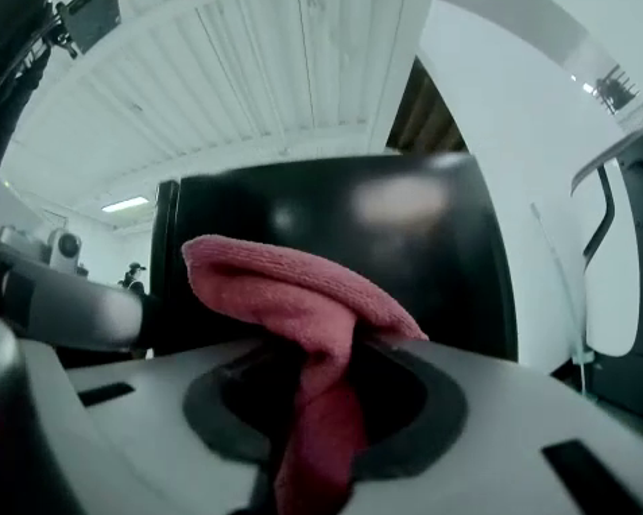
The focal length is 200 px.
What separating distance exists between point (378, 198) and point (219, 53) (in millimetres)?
2073

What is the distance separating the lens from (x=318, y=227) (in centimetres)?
18.4

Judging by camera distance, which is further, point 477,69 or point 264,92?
point 264,92

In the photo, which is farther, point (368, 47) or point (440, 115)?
point (440, 115)

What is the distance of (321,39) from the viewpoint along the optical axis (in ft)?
3.670

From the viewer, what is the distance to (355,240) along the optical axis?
0.602ft

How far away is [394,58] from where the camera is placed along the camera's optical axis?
111.6 cm

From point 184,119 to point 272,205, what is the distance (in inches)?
103.16

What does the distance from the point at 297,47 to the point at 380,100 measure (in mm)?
922

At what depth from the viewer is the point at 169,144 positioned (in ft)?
6.741

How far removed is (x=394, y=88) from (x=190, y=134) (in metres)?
2.374

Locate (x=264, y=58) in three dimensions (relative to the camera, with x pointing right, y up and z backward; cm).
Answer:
(-51.2, 169.6, -124.0)

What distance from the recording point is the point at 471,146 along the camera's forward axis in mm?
913

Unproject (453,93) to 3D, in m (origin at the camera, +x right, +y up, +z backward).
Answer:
(0.841, 1.007, -0.891)

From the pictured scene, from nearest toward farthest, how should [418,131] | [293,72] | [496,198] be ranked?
[496,198]
[293,72]
[418,131]

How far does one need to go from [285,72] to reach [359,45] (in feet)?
2.367

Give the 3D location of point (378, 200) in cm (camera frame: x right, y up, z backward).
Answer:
(5.5, 5.5, -18.8)

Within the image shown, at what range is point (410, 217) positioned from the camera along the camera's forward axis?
18.7 cm

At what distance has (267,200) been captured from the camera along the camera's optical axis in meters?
0.186

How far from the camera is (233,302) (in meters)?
0.095

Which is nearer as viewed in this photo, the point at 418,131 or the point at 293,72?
the point at 293,72

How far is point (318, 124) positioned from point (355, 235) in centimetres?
256.5

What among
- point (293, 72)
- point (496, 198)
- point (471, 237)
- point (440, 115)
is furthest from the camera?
point (440, 115)
